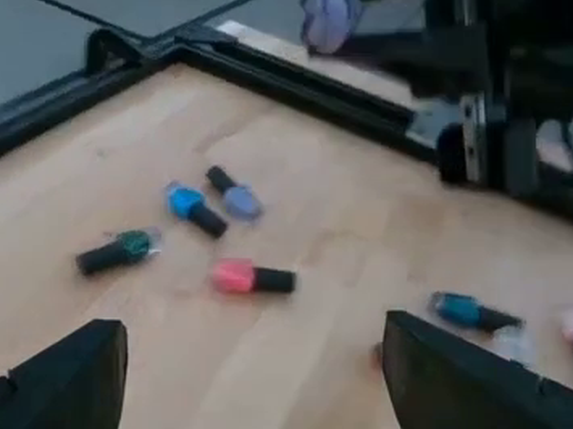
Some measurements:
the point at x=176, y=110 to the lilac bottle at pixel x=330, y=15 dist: 328 mm
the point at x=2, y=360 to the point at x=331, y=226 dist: 275 mm
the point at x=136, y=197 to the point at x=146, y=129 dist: 106 mm
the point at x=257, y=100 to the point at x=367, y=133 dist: 126 mm
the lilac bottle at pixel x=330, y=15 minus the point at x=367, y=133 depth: -347 mm
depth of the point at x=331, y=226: 451 mm
